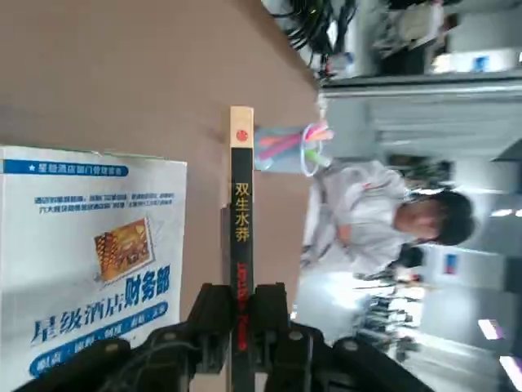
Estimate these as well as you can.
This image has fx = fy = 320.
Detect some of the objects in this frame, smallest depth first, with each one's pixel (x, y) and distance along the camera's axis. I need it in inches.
1. white book: [91, 243]; 10.0 in
2. pink marker: [287, 142]; 20.5 in
3. green marker: [310, 154]; 21.9 in
4. black cable bundle: [312, 19]; 24.8 in

